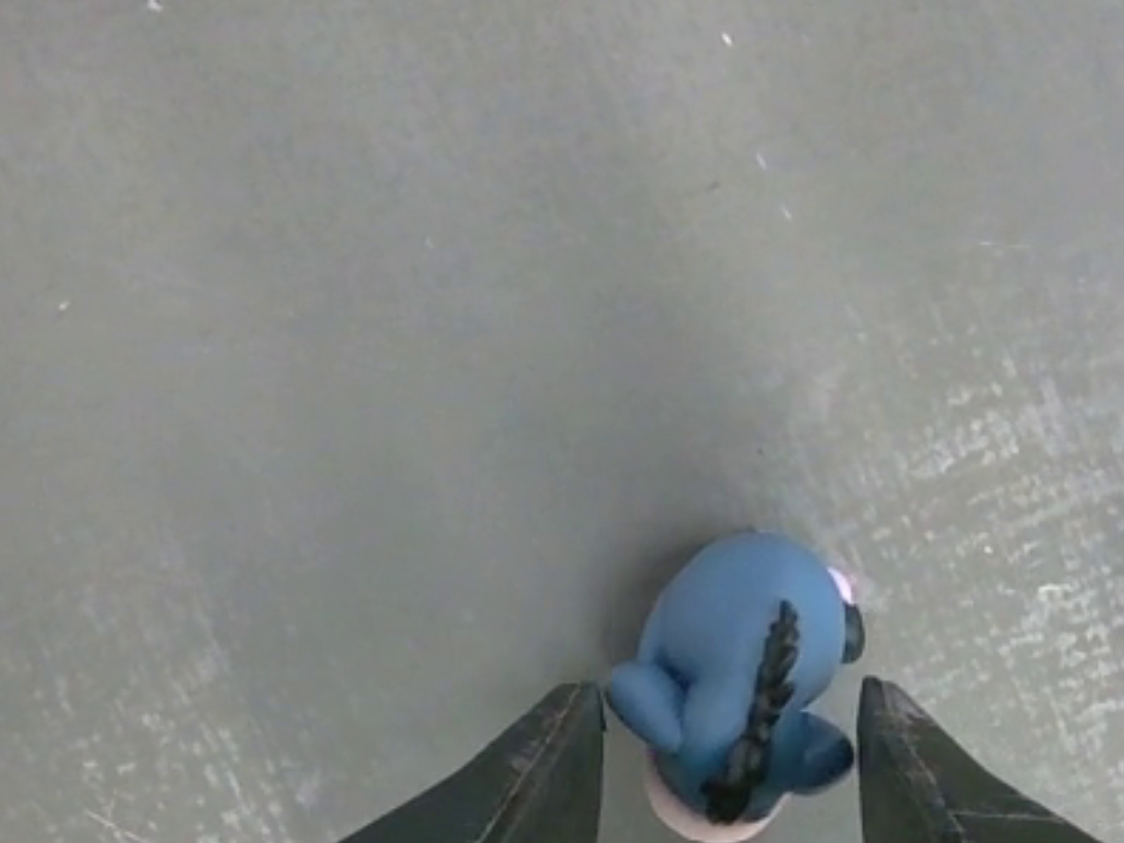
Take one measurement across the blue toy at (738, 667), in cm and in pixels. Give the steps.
True size: about 3.4 cm
Edge pixels: (694, 560), (791, 794)
Apparent size = sqrt((791 - 694)^2 + (794 - 560)^2) = 253 px
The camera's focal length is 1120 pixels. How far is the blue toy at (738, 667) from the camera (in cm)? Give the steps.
Distance = focal length * true size / apparent size = 1120 * 3.4 / 253 = 15.1 cm
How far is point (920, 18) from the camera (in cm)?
17.1
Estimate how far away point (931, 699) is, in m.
0.174
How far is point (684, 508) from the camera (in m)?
0.168
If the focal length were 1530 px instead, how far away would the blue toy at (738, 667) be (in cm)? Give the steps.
Distance = focal length * true size / apparent size = 1530 * 3.4 / 253 = 20.6 cm
